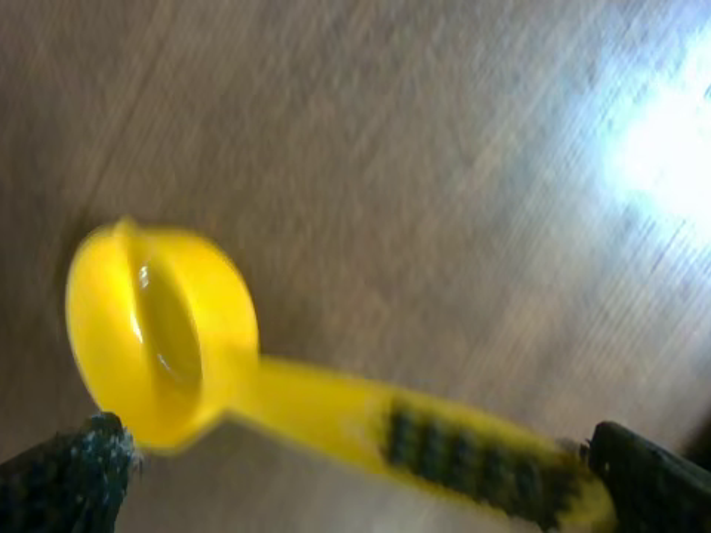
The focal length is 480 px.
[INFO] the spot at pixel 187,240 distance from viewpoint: 168 millimetres
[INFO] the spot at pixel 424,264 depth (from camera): 171 millimetres
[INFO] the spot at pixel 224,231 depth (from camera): 170 millimetres
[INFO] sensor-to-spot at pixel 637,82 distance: 157 millimetres
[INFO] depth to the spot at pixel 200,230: 170 millimetres
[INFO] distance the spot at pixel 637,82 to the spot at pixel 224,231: 149 millimetres
